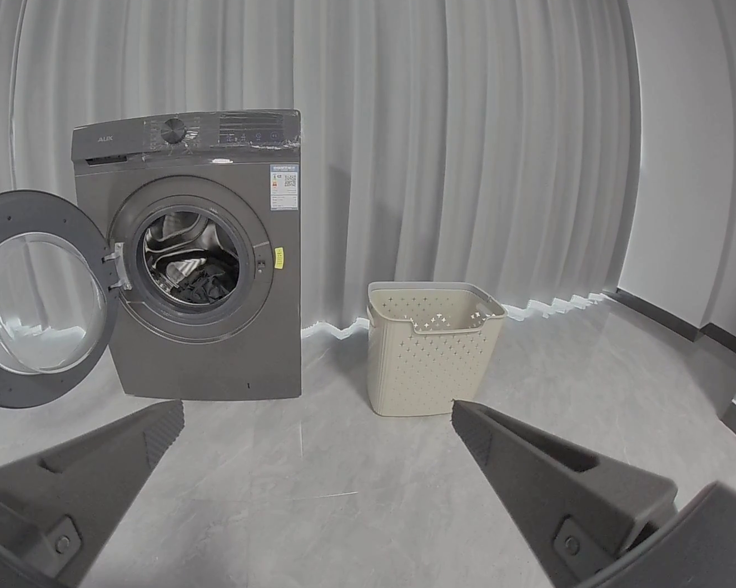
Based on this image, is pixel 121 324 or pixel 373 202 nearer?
pixel 121 324

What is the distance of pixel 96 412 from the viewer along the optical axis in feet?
2.09

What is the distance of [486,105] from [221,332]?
1.34 meters

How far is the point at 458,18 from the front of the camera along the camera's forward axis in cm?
88.5

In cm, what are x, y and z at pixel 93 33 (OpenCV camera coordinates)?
(-96.7, -95.2, 48.1)

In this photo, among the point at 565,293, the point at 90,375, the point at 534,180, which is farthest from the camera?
the point at 565,293

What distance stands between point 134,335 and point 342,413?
66.4 cm

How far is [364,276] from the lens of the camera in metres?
1.28

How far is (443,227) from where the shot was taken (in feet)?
4.02

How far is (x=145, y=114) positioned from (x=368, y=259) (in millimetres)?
1082

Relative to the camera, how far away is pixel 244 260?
26.56 inches

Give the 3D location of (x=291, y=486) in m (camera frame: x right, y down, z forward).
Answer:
(-0.167, 0.475, 0.626)

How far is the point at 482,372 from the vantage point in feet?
2.81

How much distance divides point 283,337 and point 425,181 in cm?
84.8

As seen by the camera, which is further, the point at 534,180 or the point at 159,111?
the point at 534,180

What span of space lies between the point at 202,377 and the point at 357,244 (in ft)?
2.53

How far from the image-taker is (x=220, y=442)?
0.69 meters

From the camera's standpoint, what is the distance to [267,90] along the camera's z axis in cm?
84.9

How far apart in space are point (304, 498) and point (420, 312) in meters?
0.66

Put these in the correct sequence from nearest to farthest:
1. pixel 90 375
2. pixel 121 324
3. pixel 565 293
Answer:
pixel 121 324
pixel 90 375
pixel 565 293

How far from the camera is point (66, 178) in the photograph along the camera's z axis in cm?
67.9

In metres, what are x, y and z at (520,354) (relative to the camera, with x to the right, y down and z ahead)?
(0.677, 0.275, 1.242)

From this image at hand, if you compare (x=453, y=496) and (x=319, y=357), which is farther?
(x=319, y=357)
